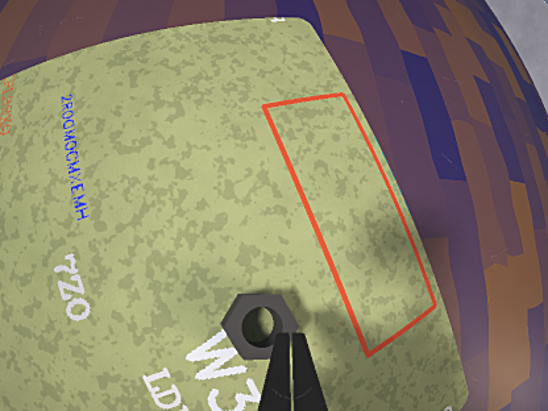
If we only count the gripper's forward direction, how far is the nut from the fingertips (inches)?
1.0
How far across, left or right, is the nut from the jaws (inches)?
0.2 to the left
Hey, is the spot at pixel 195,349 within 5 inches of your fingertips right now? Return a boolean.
True
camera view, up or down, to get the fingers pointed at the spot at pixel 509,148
up
